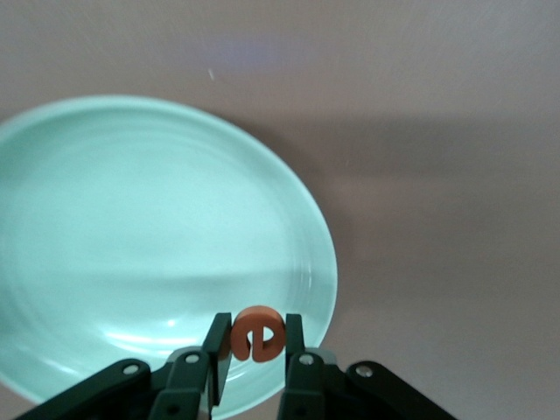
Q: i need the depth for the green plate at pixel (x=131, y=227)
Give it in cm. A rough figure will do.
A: 18 centimetres
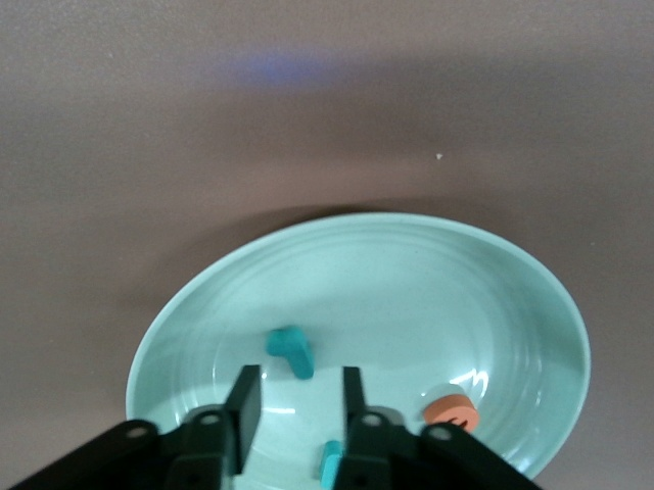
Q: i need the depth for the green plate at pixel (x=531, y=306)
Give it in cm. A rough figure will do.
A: 16 centimetres
